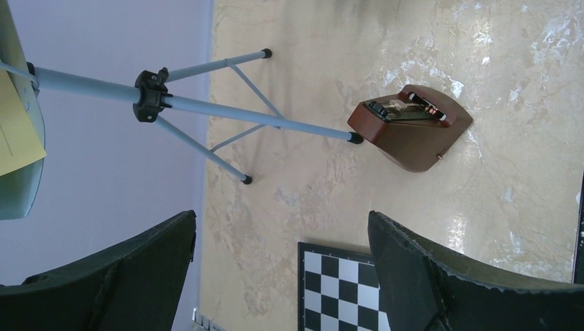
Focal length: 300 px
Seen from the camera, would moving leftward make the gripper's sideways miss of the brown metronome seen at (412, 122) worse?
yes
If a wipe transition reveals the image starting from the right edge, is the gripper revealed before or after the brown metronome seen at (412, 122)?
after
